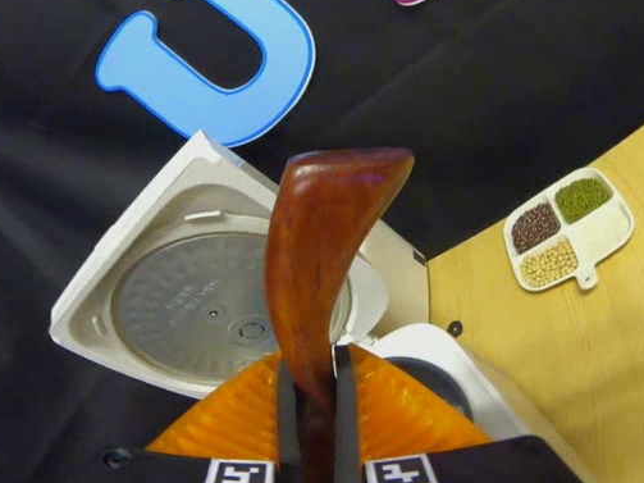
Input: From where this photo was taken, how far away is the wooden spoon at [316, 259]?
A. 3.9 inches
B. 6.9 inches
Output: A. 3.9 inches
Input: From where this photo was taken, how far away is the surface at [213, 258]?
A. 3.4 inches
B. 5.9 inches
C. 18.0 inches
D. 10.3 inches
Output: D. 10.3 inches
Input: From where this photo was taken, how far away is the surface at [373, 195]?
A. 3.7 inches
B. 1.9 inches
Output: A. 3.7 inches
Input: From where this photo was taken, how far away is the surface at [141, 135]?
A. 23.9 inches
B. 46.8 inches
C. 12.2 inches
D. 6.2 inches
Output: A. 23.9 inches
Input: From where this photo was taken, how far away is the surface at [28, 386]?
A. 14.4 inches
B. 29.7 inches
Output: B. 29.7 inches
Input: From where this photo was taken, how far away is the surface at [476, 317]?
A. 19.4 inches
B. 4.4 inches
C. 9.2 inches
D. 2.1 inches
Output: A. 19.4 inches
